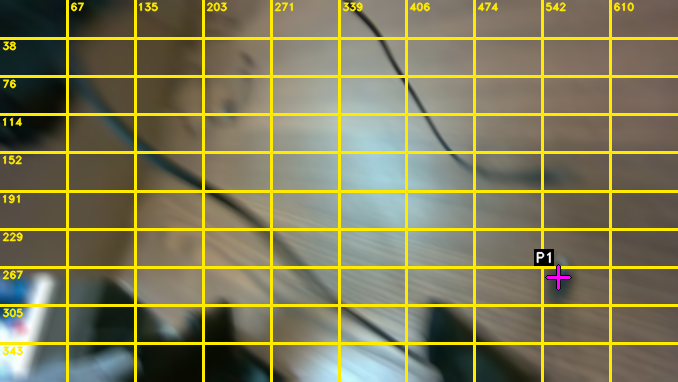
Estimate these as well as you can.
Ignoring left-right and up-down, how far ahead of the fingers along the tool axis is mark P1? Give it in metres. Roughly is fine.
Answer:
Mark P1: 0.17 meters.
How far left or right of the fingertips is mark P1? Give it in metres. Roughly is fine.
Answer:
0.20 meters to the right or so.
